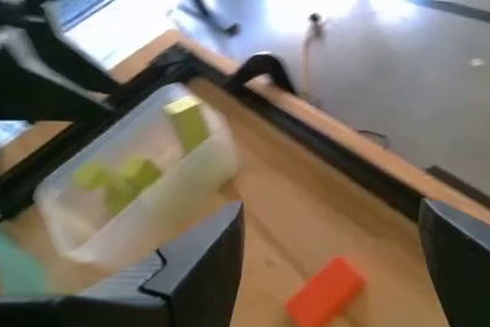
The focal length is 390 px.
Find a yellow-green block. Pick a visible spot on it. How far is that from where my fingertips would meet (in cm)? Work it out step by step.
Where the fingertips would meet: at (336, 214), depth ≈ 10.9 cm
Yellow-green block: at (185, 111), depth ≈ 40.0 cm
Ahead = object depth - fingertip depth = 40.0 - 10.9 = 29.1 cm
Right of the fingertips ≈ -12.7 cm
Down from the fingertips ≈ -5.7 cm
Total distance = √(ahead² + right² + down²) = √(29.1² + (-12.7)² + (-5.7)²) = 32.3 cm
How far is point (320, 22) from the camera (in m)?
2.170
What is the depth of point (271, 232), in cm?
36.4
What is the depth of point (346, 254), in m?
0.327
